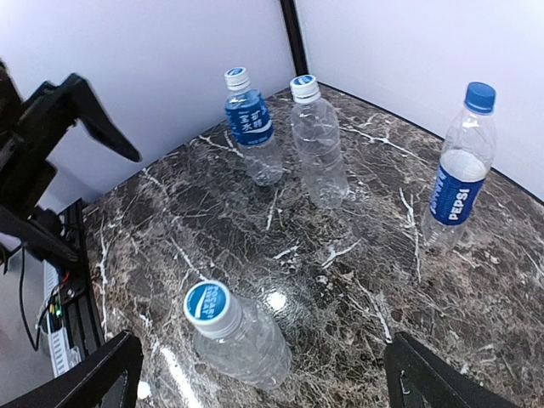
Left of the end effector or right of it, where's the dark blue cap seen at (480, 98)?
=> Going by the photo, right.
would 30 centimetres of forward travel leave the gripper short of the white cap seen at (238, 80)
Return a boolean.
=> True
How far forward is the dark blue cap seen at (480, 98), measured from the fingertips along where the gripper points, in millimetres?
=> Close to 158 millimetres.
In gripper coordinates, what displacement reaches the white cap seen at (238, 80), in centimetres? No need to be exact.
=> In the tool frame, the offset from the fingertips to the white cap seen at (238, 80) is 4 centimetres left, 8 centimetres up and 36 centimetres forward.
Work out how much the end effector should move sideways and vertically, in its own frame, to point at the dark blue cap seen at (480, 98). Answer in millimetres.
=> It's 192 millimetres right and 88 millimetres up in the gripper's frame.
